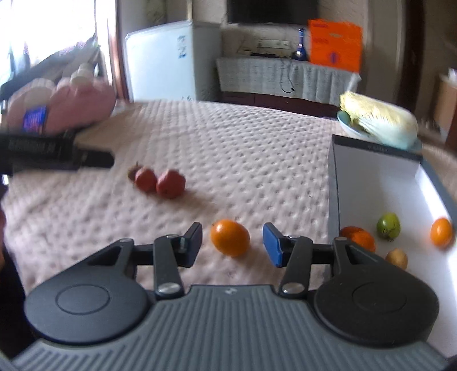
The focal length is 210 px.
The orange is approximately 3.8 centimetres in width.
The tan fruit at column 396, row 258 appears at a camera distance of 13.3 centimetres.
The distance between the lens and the green fruit at column 387, row 225 is 16.5 centimetres.
In this image, the depth of the cabbage is roughly 33.3 centimetres.
